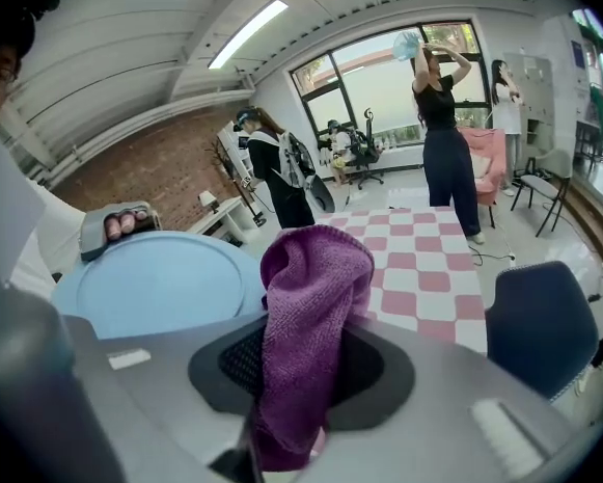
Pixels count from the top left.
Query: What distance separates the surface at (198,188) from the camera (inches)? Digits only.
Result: 98.4
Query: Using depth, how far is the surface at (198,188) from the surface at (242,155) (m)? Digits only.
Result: 1.090
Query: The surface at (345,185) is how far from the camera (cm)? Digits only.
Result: 307.4
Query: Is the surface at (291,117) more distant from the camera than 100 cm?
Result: yes
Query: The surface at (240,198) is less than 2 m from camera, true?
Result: no
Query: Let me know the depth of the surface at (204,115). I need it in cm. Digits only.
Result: 234.5
